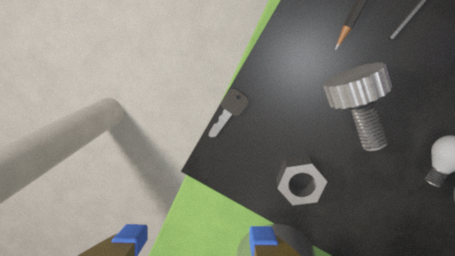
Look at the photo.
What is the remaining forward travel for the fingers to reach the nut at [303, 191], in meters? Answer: 0.167
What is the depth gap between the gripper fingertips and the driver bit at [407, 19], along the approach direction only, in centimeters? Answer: 13.0
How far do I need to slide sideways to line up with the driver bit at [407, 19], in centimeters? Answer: 15.4 right
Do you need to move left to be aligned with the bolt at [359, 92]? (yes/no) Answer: No.
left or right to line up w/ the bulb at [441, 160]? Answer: right
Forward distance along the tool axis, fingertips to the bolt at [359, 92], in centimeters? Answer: 10.4
